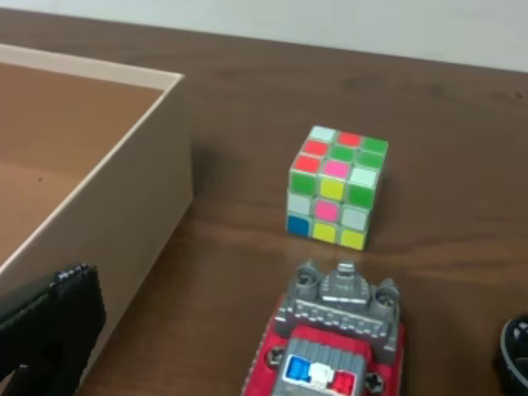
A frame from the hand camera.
<question>With equal real widths, which would appear narrower in the image: the toy or the colour cube @ (335, 174)?</question>
<answer>the colour cube</answer>
<question>If the toy is ranked as less distant from the camera than the colour cube @ (335, 174), is that ranking wrong or correct?</question>
<answer>correct</answer>
